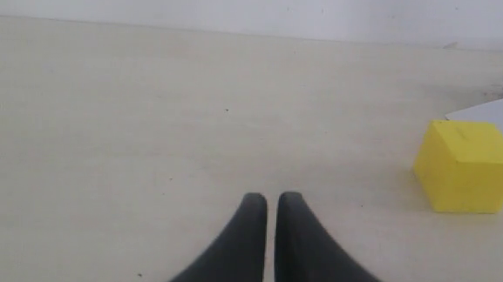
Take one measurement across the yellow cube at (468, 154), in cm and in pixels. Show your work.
True size ~ 8.2 cm
Edges: (466, 211), (470, 122)
Size in the image = sqrt((470 - 466)**2 + (211 - 122)**2) = 89 px
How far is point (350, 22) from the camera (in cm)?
69.3
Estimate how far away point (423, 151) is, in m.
0.41
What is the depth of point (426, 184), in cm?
39.9
